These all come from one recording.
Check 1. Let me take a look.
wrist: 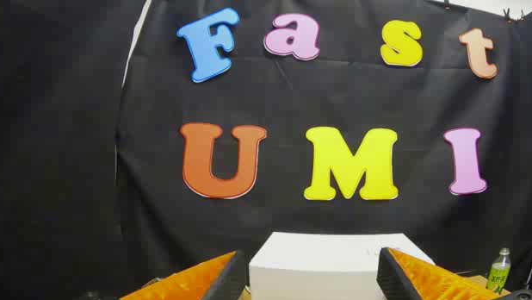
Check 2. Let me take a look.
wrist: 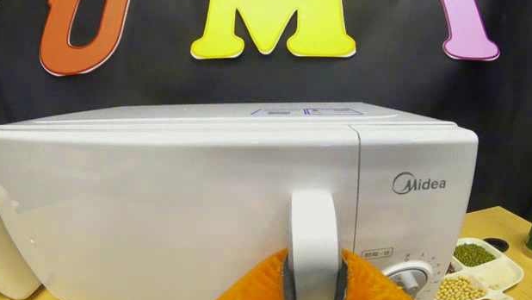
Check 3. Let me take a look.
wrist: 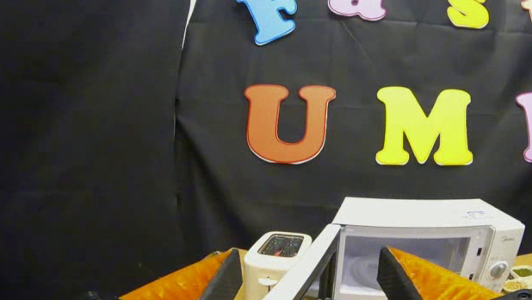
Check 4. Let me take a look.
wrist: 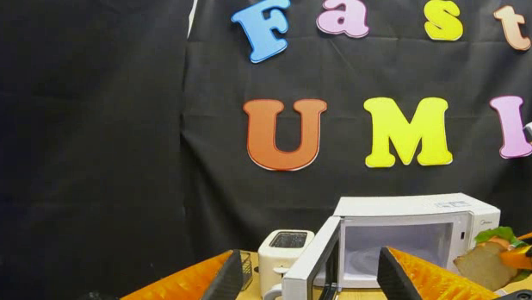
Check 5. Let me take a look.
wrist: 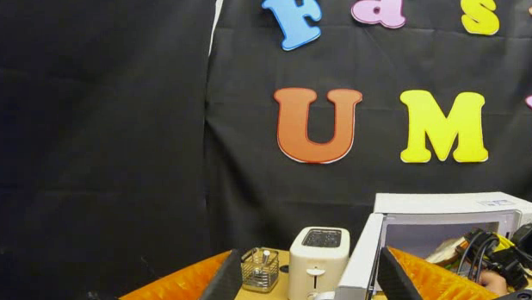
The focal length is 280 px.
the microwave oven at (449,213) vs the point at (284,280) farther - the point at (284,280)
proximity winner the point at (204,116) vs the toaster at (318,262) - the toaster at (318,262)
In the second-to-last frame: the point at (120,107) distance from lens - 81.2 centimetres
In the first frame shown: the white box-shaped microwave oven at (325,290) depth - 48.6 centimetres
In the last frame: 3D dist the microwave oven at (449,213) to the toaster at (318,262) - 28.7 centimetres
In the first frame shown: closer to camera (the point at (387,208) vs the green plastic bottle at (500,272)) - the green plastic bottle at (500,272)
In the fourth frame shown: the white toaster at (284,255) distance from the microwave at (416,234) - 35.8 centimetres
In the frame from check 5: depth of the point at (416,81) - 84.3 centimetres
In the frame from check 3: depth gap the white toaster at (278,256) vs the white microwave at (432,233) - 9.1 centimetres
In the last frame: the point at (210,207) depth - 101.1 centimetres
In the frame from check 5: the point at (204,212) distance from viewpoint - 96.2 centimetres
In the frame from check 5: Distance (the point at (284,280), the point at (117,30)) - 91.8 centimetres
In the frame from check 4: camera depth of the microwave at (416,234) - 61.5 centimetres
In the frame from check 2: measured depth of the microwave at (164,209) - 13.5 centimetres
